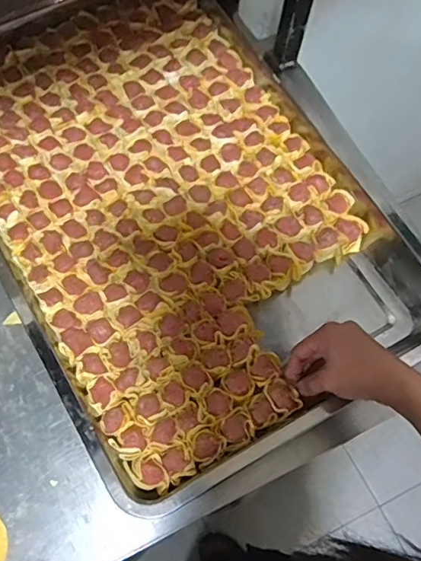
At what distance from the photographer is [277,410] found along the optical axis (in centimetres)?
49.5

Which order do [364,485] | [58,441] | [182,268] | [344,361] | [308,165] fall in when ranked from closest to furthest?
[344,361] → [58,441] → [182,268] → [308,165] → [364,485]

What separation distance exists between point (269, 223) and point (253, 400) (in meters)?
0.196

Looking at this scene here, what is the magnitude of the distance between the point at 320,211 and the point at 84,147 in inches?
10.72

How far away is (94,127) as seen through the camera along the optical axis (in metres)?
0.623

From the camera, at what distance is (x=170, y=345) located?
1.698ft

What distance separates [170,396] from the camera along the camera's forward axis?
496 mm

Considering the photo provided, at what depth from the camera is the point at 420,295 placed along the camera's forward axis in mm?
565

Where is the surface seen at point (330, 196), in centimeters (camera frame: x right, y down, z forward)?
(13.3, -9.0, 61.2)

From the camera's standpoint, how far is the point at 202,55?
0.675 metres

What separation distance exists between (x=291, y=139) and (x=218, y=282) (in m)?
0.200

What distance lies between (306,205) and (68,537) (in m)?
0.422

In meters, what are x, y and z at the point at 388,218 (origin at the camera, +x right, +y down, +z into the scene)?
(0.187, -0.062, 0.581)

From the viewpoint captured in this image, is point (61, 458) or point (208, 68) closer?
point (61, 458)

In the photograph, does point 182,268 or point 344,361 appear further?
point 182,268

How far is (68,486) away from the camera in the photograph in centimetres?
48.3

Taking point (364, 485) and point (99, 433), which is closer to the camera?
point (99, 433)

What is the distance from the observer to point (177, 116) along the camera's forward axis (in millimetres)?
635

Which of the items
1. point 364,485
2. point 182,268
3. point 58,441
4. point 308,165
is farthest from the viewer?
point 364,485

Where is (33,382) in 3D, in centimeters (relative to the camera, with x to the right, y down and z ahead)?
(-18.2, 10.5, 52.6)

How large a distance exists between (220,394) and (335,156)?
301 mm

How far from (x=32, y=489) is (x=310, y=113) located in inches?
19.76

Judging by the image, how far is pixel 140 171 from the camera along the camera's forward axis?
60.1cm
